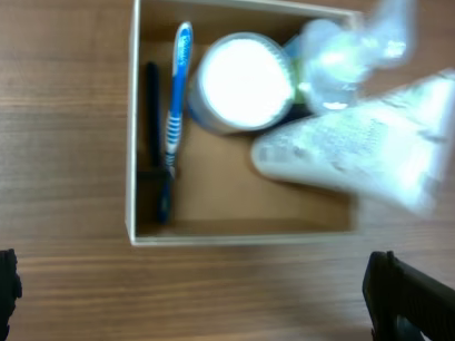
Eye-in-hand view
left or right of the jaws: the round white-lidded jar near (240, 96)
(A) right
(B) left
A
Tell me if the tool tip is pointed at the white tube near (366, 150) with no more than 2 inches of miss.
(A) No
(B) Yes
A
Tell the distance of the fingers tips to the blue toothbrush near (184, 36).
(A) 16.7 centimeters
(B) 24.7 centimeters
B
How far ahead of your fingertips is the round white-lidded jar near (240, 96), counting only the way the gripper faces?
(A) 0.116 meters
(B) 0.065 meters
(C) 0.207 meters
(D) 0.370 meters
C
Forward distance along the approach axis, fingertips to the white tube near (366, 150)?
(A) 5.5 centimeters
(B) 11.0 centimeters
B
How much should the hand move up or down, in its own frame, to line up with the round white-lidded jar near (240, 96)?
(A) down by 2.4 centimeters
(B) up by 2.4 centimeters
A
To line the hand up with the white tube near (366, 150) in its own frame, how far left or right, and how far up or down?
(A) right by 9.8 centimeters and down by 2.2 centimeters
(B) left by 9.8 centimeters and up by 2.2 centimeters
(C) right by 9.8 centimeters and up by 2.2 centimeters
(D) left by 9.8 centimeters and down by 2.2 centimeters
A
